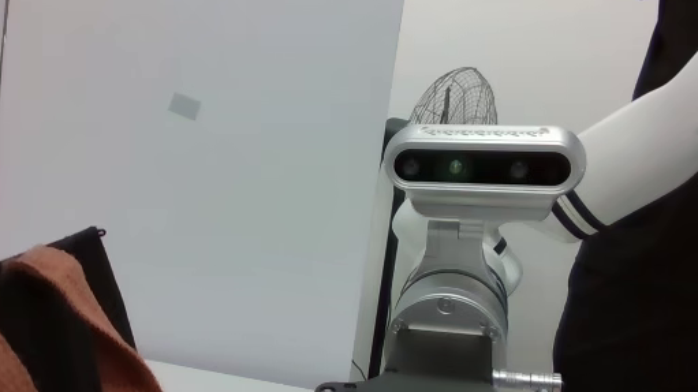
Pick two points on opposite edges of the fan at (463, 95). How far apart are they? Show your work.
Physical span ≈ 17.6 cm
Edge pixels: (424, 95), (494, 96)
Apparent span = √((494 − 424)² + (96 − 95)²) = 70 px
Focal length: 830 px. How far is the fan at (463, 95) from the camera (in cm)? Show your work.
Depth = focal length × physical span / apparent span = 830 × 17.6 / 70 = 208.7 cm
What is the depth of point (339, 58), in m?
0.789
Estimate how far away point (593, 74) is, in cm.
211.8
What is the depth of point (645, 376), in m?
0.931
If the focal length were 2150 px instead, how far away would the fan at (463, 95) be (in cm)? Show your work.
Depth = focal length × physical span / apparent span = 2150 × 17.6 / 70 = 540.6 cm
